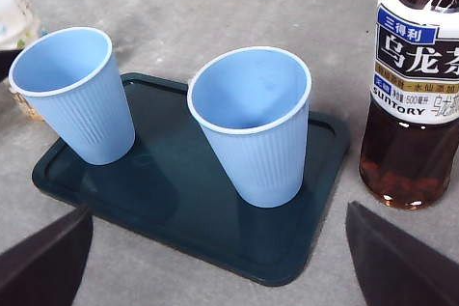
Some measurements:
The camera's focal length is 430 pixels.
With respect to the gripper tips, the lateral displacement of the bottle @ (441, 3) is 11 centimetres right.
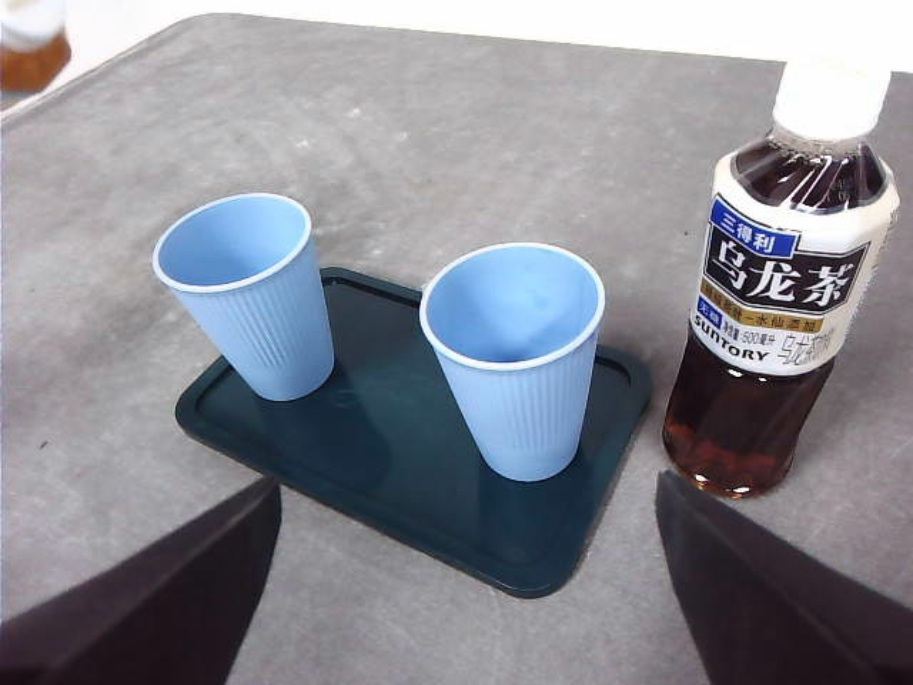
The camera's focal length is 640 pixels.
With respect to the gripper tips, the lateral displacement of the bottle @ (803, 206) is 11 centimetres right.
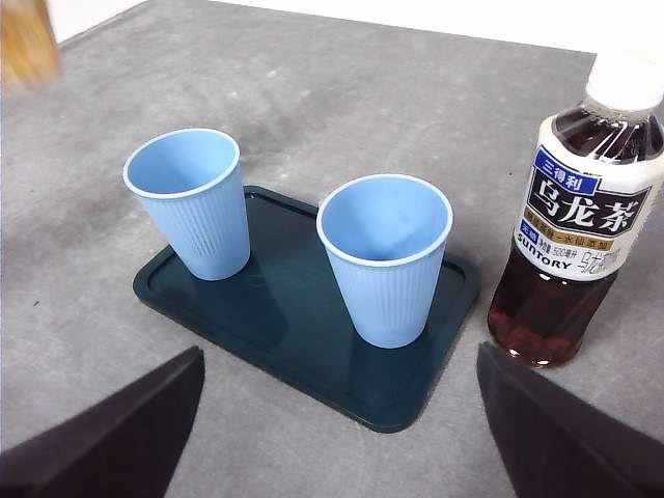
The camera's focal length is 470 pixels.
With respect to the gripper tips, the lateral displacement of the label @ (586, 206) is 12 centimetres right.
